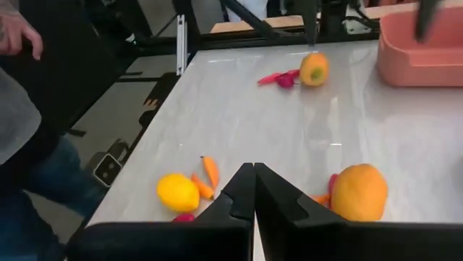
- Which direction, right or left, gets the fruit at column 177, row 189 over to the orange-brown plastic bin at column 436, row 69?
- right
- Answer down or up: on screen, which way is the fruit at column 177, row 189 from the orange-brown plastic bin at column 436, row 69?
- down
